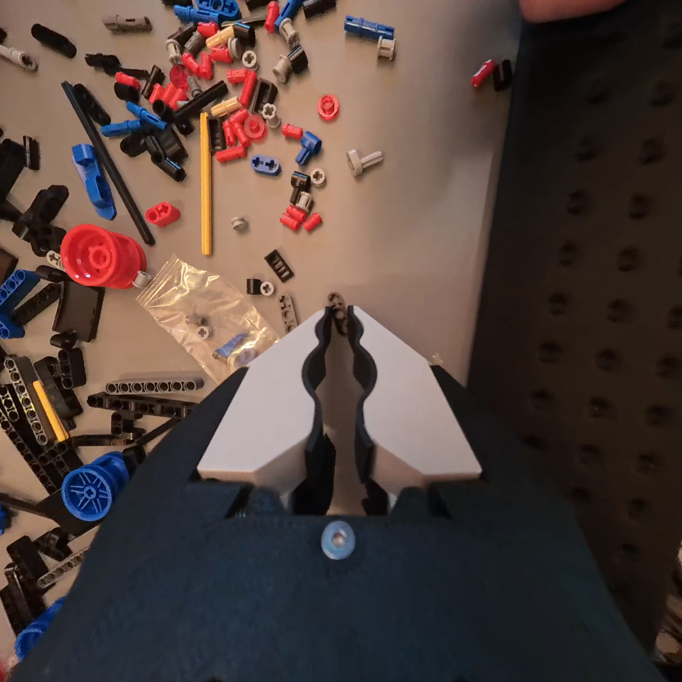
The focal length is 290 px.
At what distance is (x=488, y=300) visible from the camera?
0.448 ft

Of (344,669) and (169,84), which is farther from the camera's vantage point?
(169,84)

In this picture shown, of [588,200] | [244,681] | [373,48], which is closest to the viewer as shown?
[244,681]

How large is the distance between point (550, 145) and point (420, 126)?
0.058 meters

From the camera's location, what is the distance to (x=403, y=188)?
5.71 inches

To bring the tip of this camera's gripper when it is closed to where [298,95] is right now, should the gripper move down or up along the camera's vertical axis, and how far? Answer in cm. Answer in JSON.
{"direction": "up", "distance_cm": 11.0}

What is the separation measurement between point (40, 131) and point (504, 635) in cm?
27.8

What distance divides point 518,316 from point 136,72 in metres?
0.229

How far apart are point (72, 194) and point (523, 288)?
0.803ft

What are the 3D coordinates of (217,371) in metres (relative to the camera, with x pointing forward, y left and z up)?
(0.164, 0.071, -0.017)

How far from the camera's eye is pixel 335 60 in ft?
0.468

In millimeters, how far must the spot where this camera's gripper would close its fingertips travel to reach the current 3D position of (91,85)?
184

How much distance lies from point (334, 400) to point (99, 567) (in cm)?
11.6

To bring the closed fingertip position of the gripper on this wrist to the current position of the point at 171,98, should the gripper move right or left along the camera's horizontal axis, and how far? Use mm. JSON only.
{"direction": "left", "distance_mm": 88}

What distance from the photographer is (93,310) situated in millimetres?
165

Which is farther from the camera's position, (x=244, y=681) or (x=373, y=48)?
(x=373, y=48)

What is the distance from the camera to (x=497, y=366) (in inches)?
5.26

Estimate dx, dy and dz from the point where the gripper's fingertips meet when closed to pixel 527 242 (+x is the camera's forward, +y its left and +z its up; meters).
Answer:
(-0.026, -0.082, 0.028)

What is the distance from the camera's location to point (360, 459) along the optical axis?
2.99 inches

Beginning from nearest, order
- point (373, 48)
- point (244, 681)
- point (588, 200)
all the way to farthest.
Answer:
point (244, 681), point (588, 200), point (373, 48)

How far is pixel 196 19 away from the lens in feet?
0.472

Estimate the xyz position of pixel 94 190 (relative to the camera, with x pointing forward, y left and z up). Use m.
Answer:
(0.154, 0.132, 0.081)

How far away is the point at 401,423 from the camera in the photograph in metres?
0.075

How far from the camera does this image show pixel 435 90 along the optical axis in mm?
139

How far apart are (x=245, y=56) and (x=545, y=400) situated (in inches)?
8.66

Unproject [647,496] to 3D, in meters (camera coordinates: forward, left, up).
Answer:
(0.127, -0.136, -0.069)

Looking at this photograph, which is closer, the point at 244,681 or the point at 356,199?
the point at 244,681
